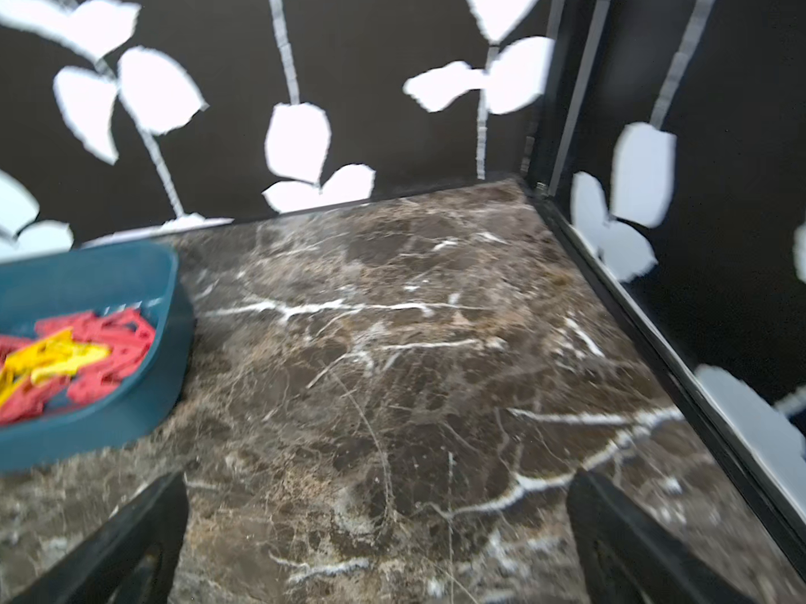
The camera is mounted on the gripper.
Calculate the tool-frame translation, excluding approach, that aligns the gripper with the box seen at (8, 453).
You'd move 9.9 inches to the left and 5.3 inches down.
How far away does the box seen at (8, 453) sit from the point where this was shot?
Depth: 10.4 inches.
